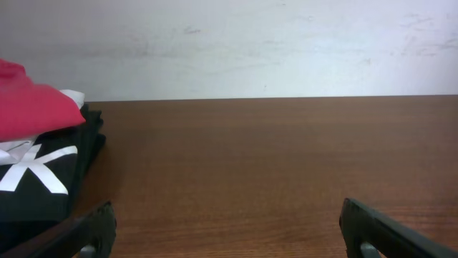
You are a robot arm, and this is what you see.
Is the gap between the fingertips and the red cloth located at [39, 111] smaller than 0.2 m? Reply YES or NO. NO
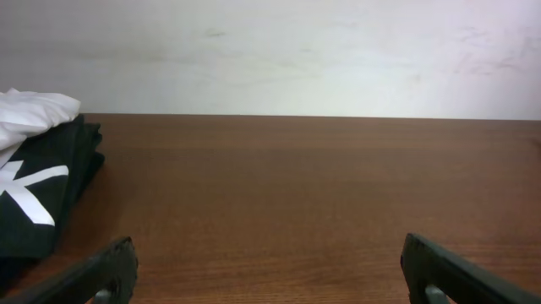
Is the gap between the fingertips and the fabric located at [35, 111] smaller than 0.2 m? Reply YES or NO. NO
